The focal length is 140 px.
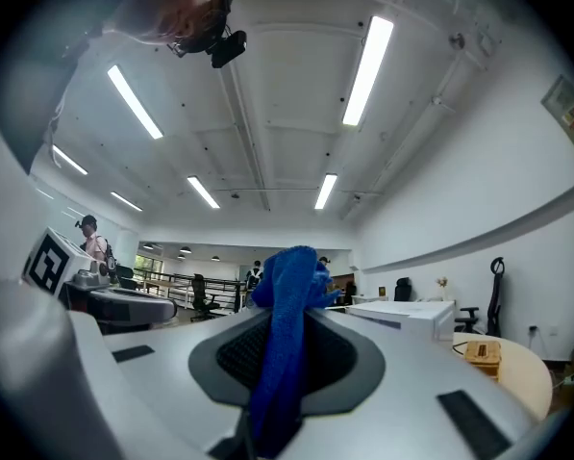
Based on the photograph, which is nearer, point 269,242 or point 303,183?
point 303,183

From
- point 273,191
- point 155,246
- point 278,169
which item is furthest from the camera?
point 155,246

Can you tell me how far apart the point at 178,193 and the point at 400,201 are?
587.1 cm

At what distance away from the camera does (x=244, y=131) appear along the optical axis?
2152 millimetres

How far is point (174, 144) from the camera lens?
2390mm

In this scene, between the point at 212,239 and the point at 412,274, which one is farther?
the point at 212,239

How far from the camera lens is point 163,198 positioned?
164.27 inches

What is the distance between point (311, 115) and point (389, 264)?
3135mm

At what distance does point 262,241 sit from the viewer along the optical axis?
13.983 feet

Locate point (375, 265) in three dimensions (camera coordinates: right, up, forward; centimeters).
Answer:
(213.4, -83.4, 312.2)

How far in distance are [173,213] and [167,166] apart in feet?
7.43

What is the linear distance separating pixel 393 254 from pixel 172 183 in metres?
5.83

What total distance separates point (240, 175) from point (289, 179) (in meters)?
1.21

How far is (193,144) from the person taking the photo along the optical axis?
8.105 feet

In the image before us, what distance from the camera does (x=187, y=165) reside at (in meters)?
2.97

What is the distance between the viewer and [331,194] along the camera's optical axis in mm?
3673

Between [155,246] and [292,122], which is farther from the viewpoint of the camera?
[155,246]

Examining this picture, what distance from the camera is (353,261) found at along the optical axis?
3.94m

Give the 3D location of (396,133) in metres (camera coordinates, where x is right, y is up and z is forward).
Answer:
(1.744, 1.575, 1.764)

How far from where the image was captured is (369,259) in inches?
134.07

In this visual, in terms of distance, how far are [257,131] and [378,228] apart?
320.8 centimetres

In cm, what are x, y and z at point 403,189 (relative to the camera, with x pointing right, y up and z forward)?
(214.8, 78.0, 222.5)

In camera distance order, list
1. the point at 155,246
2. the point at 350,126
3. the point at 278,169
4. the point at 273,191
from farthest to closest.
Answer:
the point at 155,246
the point at 273,191
the point at 278,169
the point at 350,126
